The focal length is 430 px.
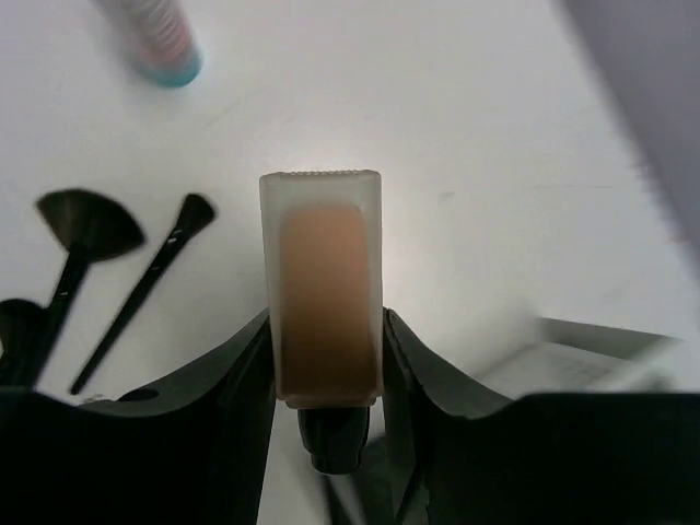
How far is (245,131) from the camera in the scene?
0.335 metres

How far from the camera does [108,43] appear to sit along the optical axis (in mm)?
323

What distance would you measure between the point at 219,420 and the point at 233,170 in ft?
0.944

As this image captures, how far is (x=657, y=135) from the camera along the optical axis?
1.209 feet

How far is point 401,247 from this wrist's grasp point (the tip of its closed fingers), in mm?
209

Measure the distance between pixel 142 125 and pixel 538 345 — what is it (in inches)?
14.11

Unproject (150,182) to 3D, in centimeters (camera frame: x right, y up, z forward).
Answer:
(-15.2, 6.6, 32.4)

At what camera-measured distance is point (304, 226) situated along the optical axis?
11.6 centimetres

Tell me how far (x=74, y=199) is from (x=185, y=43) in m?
0.137

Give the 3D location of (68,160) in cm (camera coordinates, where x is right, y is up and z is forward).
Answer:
(-21.1, 8.1, 31.7)

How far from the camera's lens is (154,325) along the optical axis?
322 millimetres

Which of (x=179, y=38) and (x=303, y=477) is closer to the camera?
(x=179, y=38)

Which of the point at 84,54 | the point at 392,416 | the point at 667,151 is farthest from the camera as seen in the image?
the point at 667,151

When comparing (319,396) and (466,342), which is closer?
(319,396)

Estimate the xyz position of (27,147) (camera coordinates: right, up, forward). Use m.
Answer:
(-0.239, 0.090, 0.313)

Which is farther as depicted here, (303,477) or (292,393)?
(303,477)

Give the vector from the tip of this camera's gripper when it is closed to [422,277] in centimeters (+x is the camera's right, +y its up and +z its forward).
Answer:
(6.5, 1.0, 20.2)

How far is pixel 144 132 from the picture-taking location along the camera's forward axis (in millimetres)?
325

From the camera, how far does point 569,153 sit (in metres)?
0.374

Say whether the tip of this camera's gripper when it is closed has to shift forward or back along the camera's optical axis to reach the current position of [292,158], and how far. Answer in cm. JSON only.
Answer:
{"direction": "forward", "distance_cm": 19.0}

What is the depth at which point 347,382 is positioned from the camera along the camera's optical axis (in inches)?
4.85

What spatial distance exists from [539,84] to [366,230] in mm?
336

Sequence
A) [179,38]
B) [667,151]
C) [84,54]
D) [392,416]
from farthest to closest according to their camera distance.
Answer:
[667,151] → [84,54] → [179,38] → [392,416]

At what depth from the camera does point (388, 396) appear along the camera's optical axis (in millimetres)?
111

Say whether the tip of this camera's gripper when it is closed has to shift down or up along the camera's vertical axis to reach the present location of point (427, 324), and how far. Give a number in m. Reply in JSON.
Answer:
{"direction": "down", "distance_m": 0.029}

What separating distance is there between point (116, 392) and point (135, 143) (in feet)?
0.615

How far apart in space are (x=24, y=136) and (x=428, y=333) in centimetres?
34.2
